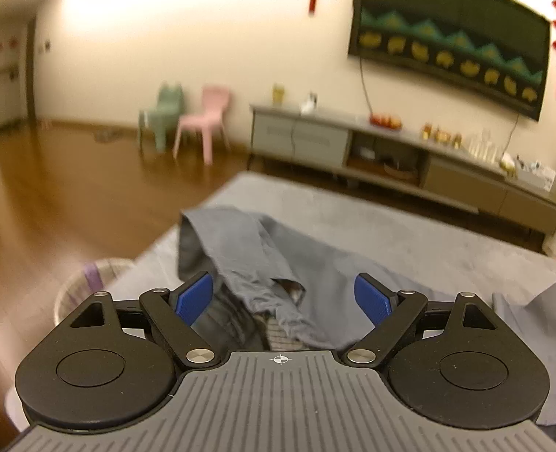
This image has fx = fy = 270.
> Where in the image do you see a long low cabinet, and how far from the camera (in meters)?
[388, 148], 1.68 m
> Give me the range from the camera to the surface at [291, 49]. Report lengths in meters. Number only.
1.56
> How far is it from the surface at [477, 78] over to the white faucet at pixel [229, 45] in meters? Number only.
White faucet not found
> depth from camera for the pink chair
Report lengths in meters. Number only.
1.84
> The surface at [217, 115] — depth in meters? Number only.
1.86
